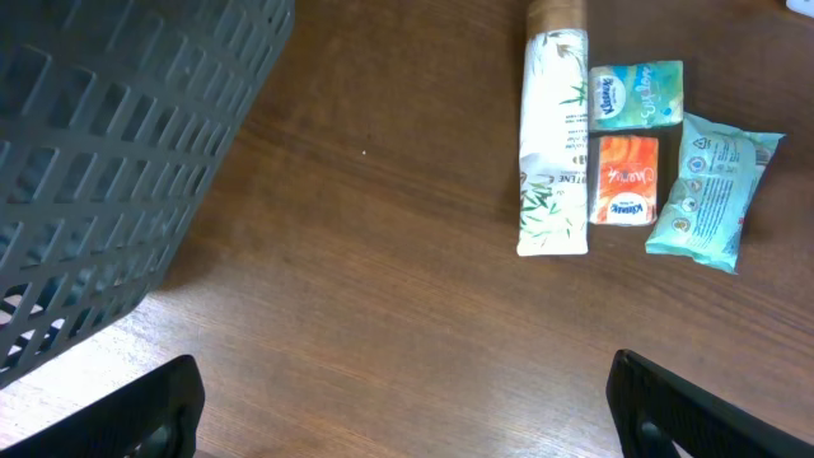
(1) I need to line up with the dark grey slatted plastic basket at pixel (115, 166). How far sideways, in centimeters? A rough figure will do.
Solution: left by 16
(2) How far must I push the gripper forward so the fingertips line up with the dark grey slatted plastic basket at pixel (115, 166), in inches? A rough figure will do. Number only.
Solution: 6
